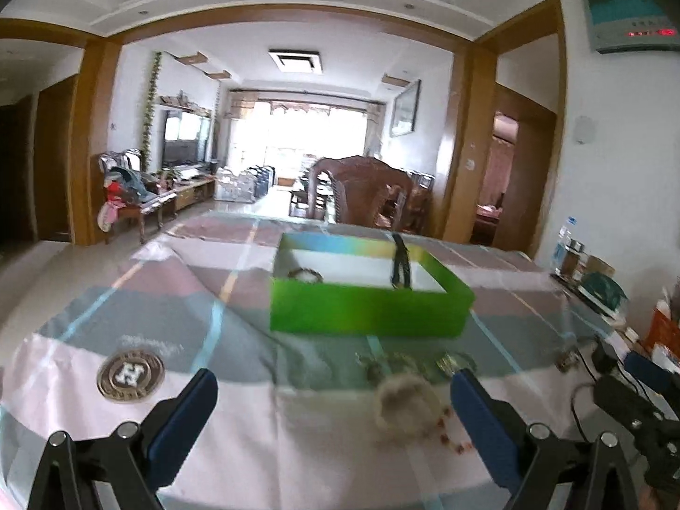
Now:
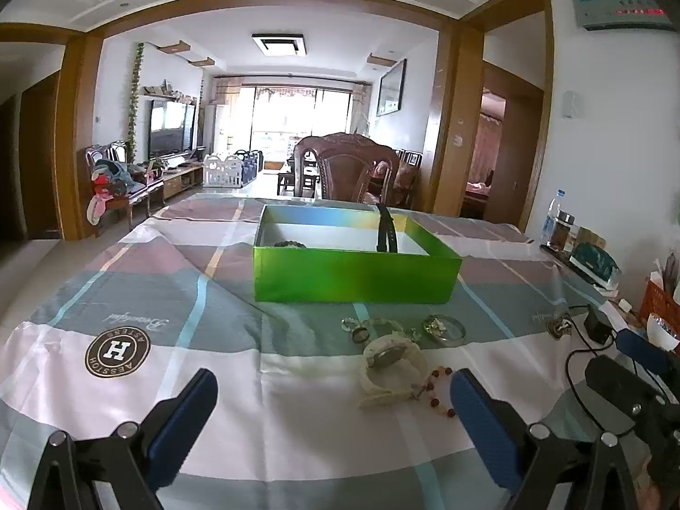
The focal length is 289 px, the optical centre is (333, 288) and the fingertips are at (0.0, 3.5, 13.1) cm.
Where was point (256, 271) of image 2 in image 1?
[272, 301]
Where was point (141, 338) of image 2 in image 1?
[154, 362]
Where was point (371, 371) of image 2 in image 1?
[385, 410]
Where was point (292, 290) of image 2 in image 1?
[307, 322]
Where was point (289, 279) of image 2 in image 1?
[305, 311]
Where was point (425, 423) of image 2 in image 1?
[435, 460]
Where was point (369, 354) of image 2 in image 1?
[384, 393]
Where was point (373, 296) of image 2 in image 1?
[387, 330]
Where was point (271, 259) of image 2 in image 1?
[287, 291]
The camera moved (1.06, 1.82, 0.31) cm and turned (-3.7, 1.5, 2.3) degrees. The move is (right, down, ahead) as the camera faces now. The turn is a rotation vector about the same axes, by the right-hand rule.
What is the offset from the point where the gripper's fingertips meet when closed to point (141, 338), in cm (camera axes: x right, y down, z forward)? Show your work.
Match in image 1: (154, 362)
Lens distortion: too large to triangulate
Depth ≈ 25.6 cm
Right of the camera ≈ -20.6 cm
Down from the camera ≈ 5.4 cm
Offset = (right, down, depth) − fingertips = (-20.6, 5.4, 25.6) − (0.0, 3.5, 13.1) = (-20.6, 1.9, 12.5) cm
Between the fingers? no
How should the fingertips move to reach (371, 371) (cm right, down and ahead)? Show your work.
Match in image 1: (385, 410)
Lens distortion: too large to triangulate
Depth ≈ 25.4 cm
Right of the camera ≈ 3.5 cm
Down from the camera ≈ 7.6 cm
Offset = (right, down, depth) − fingertips = (3.5, 7.6, 25.4) − (0.0, 3.5, 13.1) = (3.5, 4.1, 12.3) cm
Between the fingers? no
